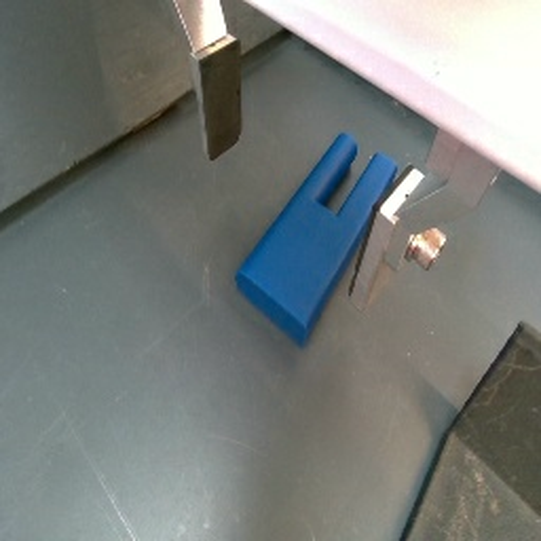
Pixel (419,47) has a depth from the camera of 6.7 cm.
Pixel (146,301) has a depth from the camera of 15.7 cm.
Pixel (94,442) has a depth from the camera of 12.8 cm.
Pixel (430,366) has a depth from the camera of 14.9 cm.
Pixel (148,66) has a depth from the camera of 20.5 cm.
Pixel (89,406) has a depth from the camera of 13.4 cm.
